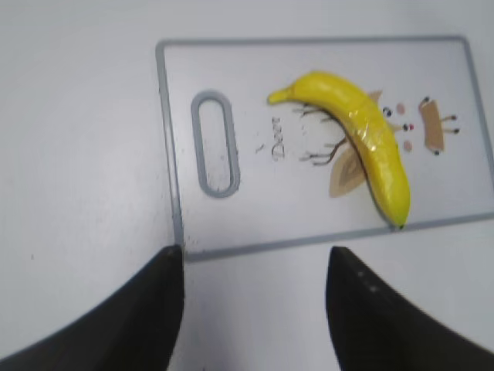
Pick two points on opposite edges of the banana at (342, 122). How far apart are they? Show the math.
Actual size ≈ 14.8 cm
Edges: (298, 79), (409, 188)
Size in the image = √((409 - 298)² + (188 - 79)²) = 156 px
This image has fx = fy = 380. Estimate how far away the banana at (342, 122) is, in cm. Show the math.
Depth = focal length · actual size / size in the image = 380 · 14.8 / 156 = 36.1 cm
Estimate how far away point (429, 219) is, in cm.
39.5
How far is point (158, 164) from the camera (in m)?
0.357
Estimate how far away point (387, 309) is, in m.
0.083
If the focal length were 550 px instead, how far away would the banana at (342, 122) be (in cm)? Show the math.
Depth = focal length · actual size / size in the image = 550 · 14.8 / 156 = 52.2 cm
